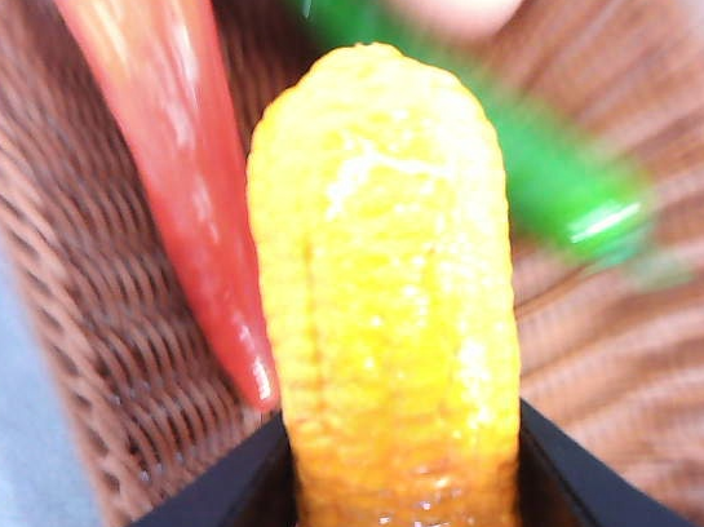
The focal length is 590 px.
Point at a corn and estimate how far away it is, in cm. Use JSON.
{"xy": [377, 184], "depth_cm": 9.0}
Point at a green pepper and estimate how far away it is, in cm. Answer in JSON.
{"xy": [572, 196], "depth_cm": 18.9}
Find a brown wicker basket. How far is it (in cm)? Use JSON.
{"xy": [681, 382], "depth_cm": 20.5}
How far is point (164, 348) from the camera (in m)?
0.18
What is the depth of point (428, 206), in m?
0.09
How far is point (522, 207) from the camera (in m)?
0.20
